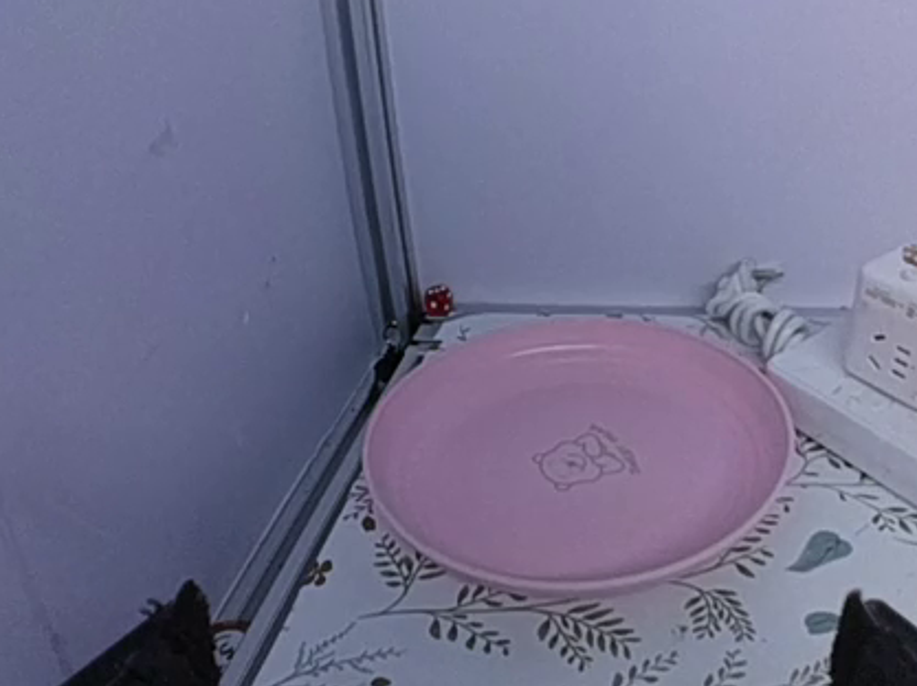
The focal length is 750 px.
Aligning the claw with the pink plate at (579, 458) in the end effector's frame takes 0.027 meters right and 0.146 meters down.
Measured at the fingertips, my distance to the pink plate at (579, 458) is 0.264 meters.
